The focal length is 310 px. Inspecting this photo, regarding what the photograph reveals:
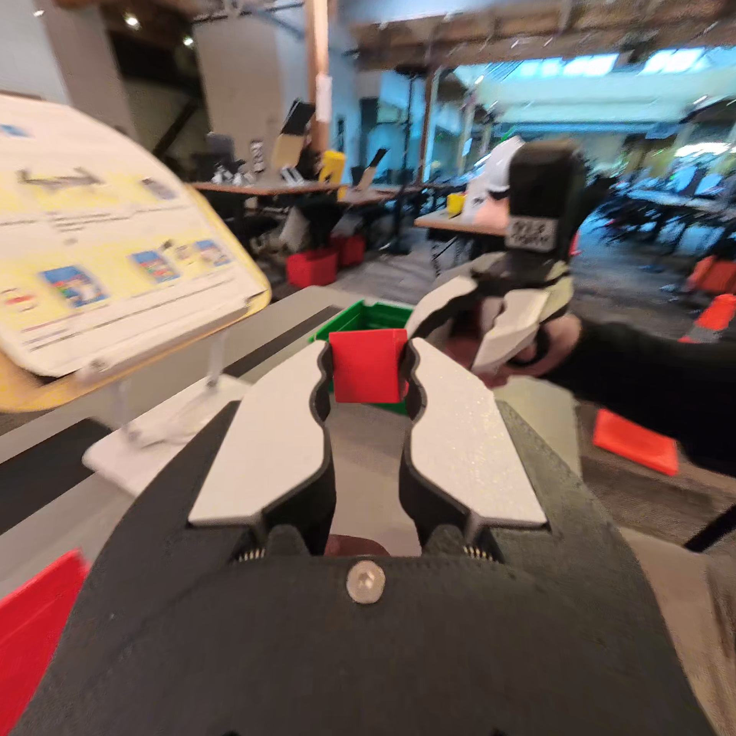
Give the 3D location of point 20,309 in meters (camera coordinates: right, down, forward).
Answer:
(-0.314, -0.053, 0.280)

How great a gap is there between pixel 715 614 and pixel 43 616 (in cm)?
57.1

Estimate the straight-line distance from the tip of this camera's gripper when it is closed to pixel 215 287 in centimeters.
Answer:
36.7

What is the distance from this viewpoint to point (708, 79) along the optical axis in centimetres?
473.5

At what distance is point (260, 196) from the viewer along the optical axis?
239.5 cm

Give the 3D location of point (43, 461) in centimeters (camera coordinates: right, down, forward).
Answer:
(-42.9, 12.4, 40.8)

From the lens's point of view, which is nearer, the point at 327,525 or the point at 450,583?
the point at 450,583

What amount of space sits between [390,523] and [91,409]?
1.648 ft

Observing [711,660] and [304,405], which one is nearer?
[304,405]

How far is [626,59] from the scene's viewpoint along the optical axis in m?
4.950

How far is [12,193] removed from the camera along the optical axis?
0.315 meters

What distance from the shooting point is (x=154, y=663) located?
0.041 meters

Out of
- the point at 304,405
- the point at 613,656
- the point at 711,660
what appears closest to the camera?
the point at 613,656

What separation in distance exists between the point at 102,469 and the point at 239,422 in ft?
1.491

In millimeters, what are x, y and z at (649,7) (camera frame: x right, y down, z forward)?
(3899, -4987, 4276)

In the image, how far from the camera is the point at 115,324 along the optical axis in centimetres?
32.6

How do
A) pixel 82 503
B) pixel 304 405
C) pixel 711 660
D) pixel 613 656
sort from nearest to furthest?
pixel 613 656
pixel 304 405
pixel 711 660
pixel 82 503

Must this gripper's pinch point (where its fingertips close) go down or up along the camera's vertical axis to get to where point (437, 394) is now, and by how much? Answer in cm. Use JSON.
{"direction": "down", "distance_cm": 1.8}

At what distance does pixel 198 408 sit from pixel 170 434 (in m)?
0.060

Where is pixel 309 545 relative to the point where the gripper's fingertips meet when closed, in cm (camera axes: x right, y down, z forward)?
(-6.2, 19.8, 18.3)

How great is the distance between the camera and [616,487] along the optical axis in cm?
123.7

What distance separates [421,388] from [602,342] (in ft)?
0.969

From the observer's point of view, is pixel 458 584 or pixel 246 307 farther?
pixel 246 307

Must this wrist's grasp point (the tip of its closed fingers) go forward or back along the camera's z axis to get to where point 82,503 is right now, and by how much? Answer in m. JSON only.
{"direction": "forward", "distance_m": 0.219}

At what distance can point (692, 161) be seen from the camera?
4964 millimetres

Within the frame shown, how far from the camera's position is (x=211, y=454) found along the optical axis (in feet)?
0.247

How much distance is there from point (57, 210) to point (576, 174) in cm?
49.6
